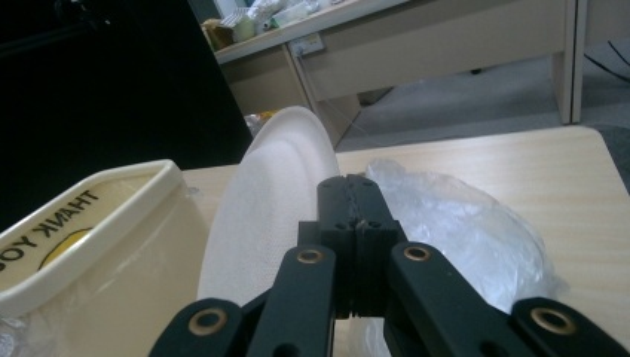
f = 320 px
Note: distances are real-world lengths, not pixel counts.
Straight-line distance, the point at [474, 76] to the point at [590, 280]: 2159 mm.
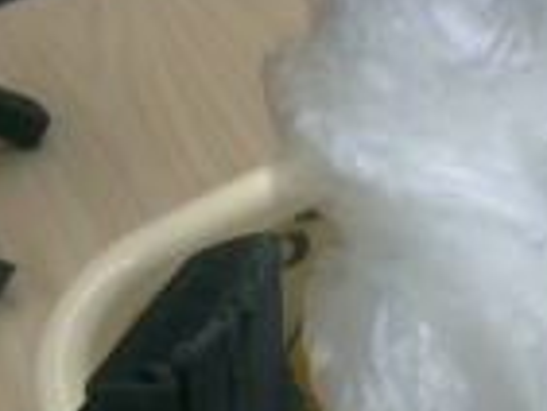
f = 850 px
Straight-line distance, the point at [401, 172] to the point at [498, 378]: 36 mm.
